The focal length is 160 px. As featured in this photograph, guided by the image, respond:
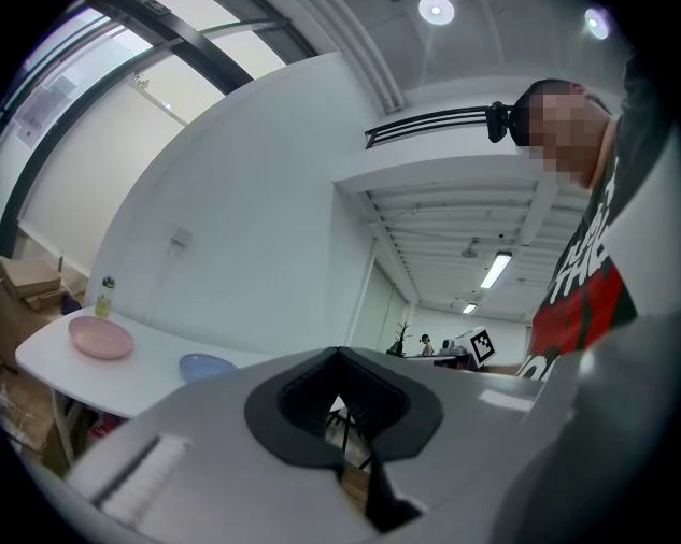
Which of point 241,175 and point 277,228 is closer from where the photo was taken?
point 241,175

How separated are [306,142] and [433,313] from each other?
505.1cm

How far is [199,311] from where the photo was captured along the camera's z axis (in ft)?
2.376

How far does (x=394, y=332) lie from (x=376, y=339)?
132.4cm

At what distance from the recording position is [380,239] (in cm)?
234.6

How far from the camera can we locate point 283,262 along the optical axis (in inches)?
45.80

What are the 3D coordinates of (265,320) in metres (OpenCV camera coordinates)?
(-0.536, 0.351, 1.075)

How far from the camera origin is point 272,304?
3.669 ft

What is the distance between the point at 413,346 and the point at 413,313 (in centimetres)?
100.1

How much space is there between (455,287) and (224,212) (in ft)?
14.500

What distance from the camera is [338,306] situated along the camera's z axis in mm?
1791

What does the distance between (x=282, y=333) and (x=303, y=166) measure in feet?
4.545

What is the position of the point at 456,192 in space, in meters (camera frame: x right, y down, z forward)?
(1.202, -0.814, 1.373)

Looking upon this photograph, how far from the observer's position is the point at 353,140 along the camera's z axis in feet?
5.651

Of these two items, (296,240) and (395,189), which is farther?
(395,189)

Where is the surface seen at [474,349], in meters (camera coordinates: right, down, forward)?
(0.255, 0.149, 0.241)

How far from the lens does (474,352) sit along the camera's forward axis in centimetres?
23.7

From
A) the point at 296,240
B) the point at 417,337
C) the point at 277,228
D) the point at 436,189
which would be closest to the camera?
the point at 277,228

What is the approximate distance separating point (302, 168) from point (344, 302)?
57.38 inches

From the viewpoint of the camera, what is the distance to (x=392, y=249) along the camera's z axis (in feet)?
8.796

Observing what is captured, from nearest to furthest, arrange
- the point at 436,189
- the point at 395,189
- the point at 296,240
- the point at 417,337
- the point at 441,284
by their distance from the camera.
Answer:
the point at 296,240 < the point at 436,189 < the point at 395,189 < the point at 441,284 < the point at 417,337

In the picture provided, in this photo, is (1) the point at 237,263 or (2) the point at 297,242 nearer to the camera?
(1) the point at 237,263

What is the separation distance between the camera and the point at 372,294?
286.9 cm
